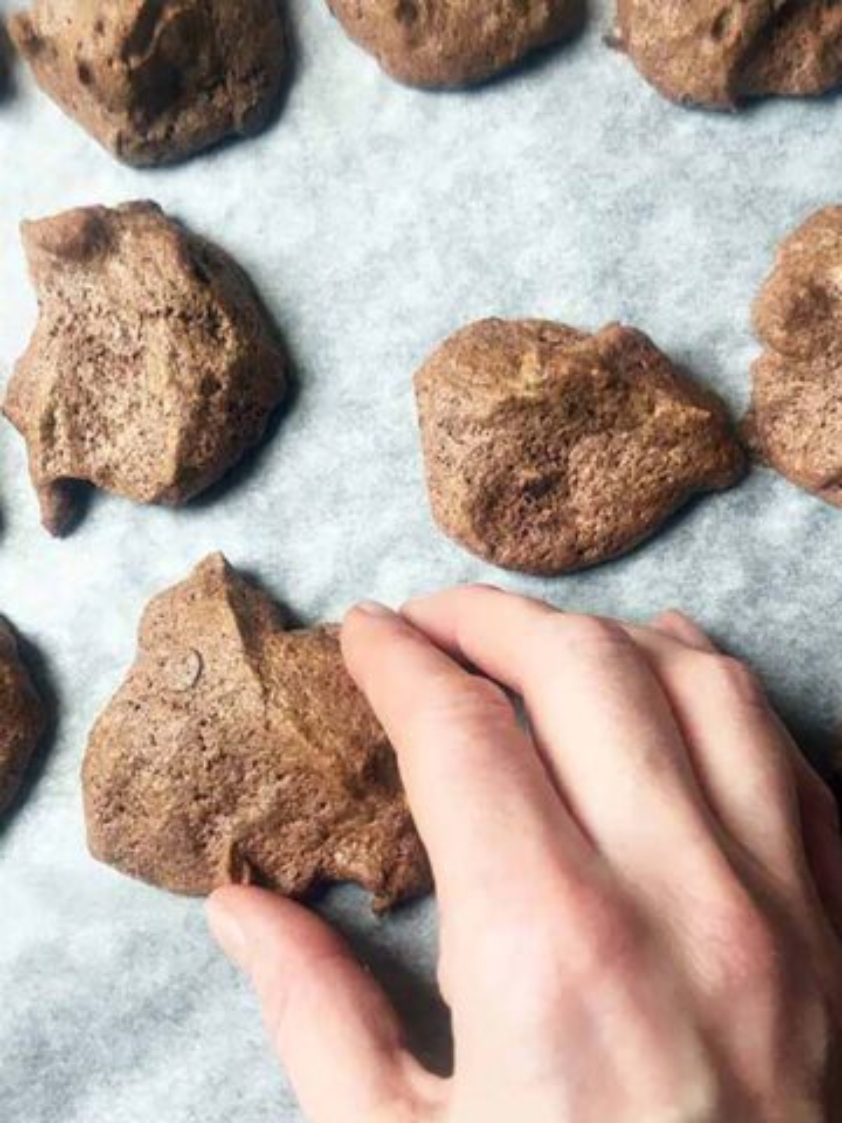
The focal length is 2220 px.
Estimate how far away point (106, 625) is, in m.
0.465
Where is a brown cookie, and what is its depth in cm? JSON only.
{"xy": [244, 756], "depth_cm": 43.7}
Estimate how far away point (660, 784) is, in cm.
36.9
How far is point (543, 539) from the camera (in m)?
0.437
